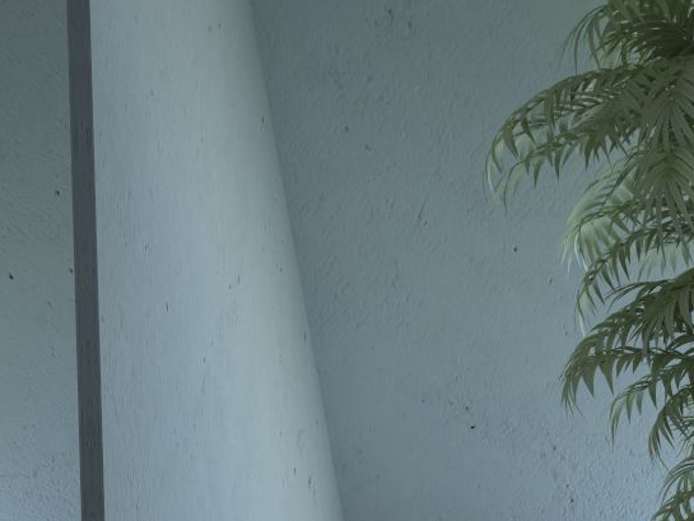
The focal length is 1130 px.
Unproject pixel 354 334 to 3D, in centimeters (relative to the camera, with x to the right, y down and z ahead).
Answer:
(2, 19, 298)

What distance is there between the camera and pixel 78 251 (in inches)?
61.0

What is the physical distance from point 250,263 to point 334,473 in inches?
41.0

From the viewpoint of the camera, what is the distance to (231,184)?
7.50 feet

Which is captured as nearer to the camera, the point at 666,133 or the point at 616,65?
the point at 666,133

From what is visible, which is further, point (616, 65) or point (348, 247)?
point (348, 247)

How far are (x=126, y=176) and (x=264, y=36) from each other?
0.95m

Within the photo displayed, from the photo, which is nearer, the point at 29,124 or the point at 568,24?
the point at 29,124

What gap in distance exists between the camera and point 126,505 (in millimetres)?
1621

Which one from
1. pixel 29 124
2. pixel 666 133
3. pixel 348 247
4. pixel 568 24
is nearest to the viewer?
pixel 29 124

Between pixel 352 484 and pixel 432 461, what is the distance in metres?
0.25

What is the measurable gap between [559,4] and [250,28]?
675mm

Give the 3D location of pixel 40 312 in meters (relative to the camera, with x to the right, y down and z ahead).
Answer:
(-0.37, 0.06, 1.42)

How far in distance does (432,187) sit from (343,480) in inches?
39.3

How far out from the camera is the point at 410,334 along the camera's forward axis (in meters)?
2.96

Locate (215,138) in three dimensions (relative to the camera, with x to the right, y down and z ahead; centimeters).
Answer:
(-25, -23, 219)

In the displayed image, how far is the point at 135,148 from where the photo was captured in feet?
5.73

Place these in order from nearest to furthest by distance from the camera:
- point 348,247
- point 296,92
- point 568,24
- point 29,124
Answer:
point 29,124 → point 568,24 → point 296,92 → point 348,247

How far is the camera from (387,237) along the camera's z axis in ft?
9.21

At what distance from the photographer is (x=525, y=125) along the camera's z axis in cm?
201

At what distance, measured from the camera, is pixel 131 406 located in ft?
5.46

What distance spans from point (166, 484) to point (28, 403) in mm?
466

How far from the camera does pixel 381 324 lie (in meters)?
2.95
